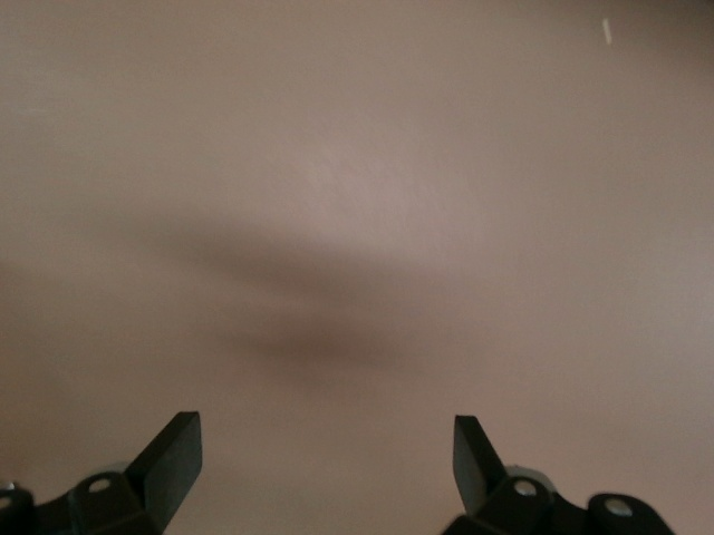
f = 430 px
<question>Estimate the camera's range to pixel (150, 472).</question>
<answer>11.4 cm</answer>
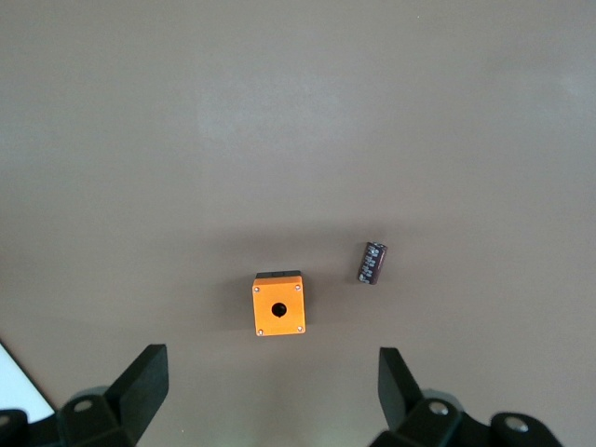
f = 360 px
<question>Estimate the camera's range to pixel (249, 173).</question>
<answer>54.7 cm</answer>
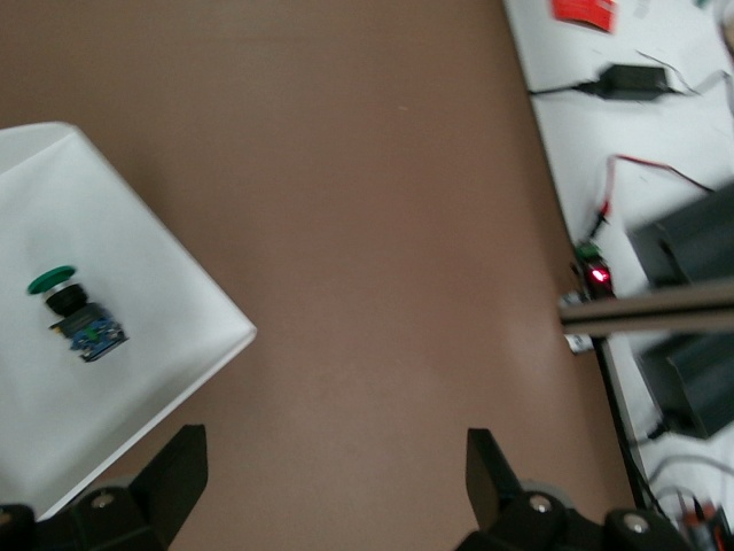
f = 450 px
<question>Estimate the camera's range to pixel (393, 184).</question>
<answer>55.2 cm</answer>
